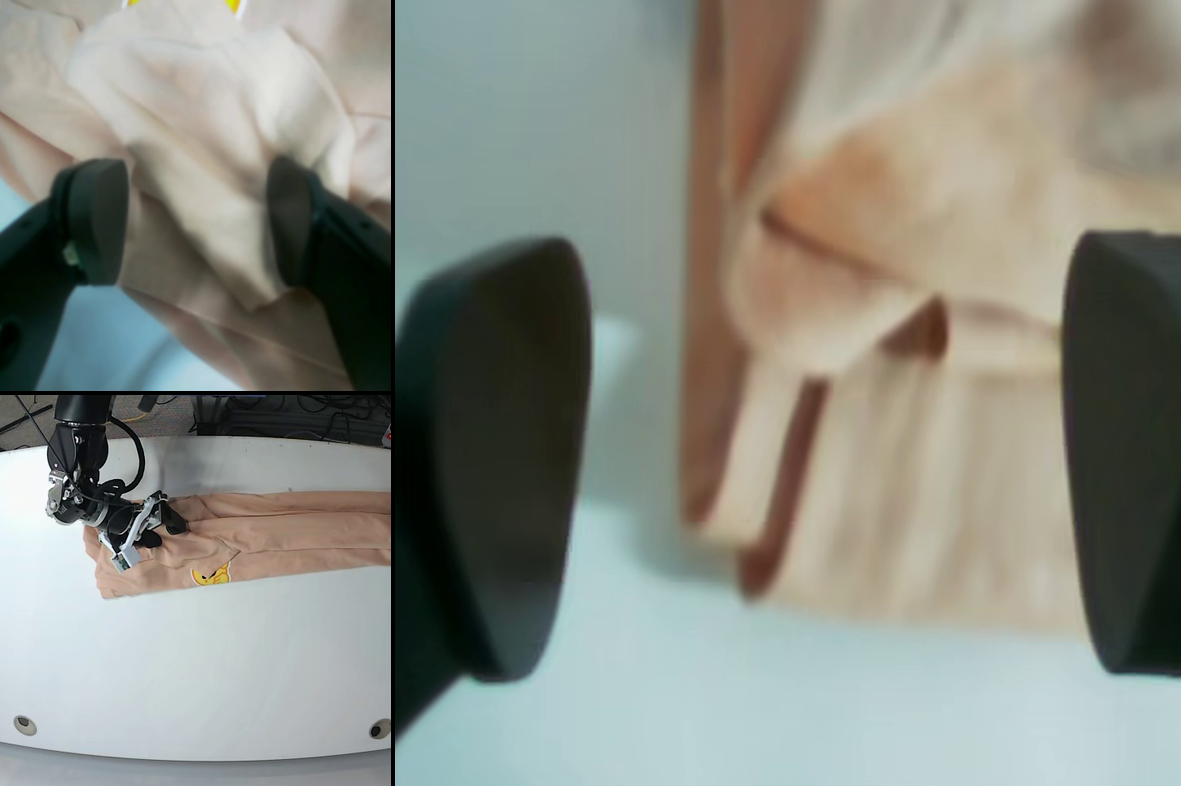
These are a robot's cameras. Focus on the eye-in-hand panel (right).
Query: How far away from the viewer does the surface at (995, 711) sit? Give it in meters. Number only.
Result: 0.198
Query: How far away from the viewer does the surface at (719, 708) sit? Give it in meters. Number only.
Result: 0.184
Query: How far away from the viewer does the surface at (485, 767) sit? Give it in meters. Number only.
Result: 0.172
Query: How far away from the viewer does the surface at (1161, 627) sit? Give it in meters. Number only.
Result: 0.086
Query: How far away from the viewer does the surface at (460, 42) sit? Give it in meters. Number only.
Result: 0.164
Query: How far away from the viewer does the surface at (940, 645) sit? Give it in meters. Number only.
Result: 0.193
